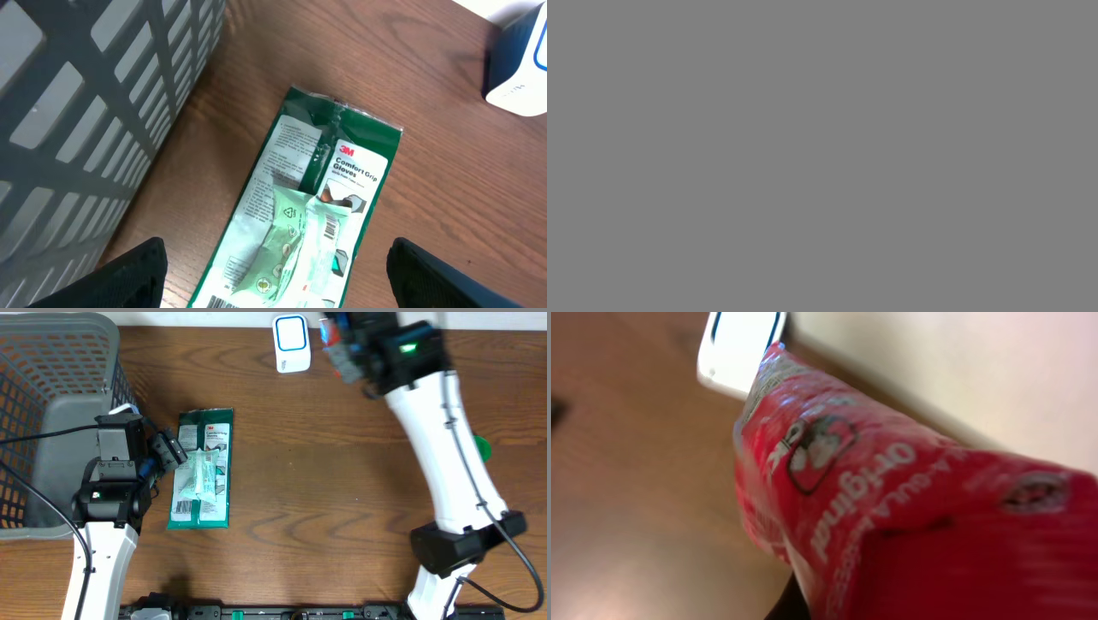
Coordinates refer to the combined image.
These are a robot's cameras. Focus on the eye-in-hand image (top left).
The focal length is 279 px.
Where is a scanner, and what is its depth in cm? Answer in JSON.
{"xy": [521, 69], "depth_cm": 34.0}
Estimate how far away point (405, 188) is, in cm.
33.3
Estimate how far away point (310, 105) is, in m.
0.319
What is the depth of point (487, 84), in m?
0.400
